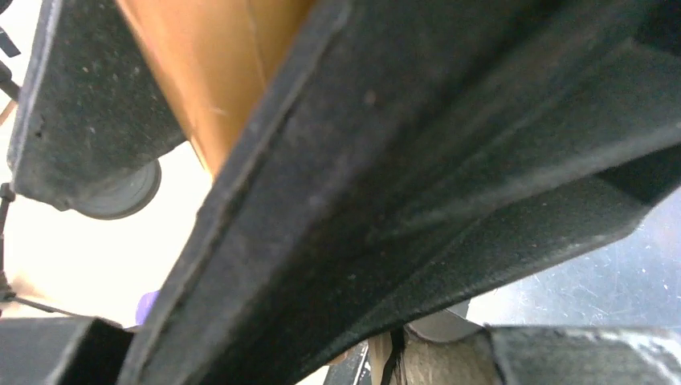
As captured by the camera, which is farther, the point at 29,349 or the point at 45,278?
the point at 45,278

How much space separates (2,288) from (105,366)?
0.476 meters

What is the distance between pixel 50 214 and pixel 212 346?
19.68 inches

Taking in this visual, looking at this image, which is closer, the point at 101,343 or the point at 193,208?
the point at 101,343

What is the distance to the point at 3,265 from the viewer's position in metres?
0.372

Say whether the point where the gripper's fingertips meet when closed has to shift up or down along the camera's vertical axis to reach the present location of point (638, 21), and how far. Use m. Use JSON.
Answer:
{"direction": "up", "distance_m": 0.044}

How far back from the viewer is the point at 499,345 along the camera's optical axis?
0.031 metres

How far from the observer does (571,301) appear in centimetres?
49.8

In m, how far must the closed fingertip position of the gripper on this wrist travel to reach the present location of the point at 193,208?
0.343

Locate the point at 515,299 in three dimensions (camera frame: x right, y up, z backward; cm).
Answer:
(23.9, -14.8, -48.3)

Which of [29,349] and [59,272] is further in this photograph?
[59,272]

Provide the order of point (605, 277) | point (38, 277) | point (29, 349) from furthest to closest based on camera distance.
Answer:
point (605, 277)
point (38, 277)
point (29, 349)

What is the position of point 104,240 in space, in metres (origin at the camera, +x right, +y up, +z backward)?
(-0.285, -0.055, -0.406)

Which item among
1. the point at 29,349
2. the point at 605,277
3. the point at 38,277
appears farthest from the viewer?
the point at 605,277

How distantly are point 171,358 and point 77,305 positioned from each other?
18.26 inches

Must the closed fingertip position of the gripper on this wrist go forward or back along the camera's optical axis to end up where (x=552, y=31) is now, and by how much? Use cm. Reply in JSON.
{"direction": "back", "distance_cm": 11.1}

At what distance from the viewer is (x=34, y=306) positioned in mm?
361

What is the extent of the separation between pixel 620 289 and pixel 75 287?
735 millimetres

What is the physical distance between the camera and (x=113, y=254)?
1.325 ft

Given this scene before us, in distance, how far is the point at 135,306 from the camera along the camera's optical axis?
0.393 m

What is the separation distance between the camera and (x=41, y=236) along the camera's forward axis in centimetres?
39.4

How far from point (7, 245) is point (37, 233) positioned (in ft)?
0.094

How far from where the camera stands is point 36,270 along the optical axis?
38.3 centimetres

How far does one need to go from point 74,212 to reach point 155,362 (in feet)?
1.598

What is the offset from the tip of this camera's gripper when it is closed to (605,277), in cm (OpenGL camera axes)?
(40.4, -10.3, -37.2)

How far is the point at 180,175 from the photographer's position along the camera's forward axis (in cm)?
44.6

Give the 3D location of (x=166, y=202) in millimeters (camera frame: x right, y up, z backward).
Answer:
(-224, -11, -433)
